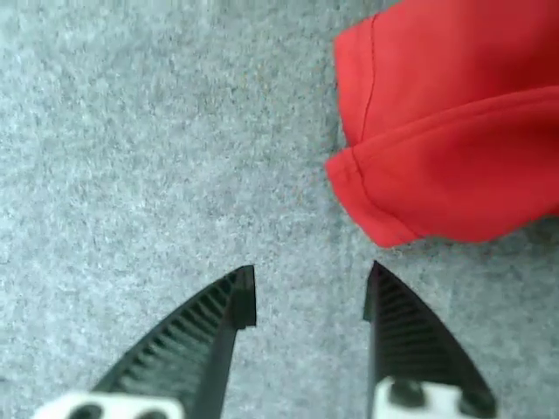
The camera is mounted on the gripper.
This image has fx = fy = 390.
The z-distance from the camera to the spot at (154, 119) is 20.9 cm.
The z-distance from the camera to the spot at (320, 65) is 18.3 cm.
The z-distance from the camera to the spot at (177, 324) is 10.0 cm.
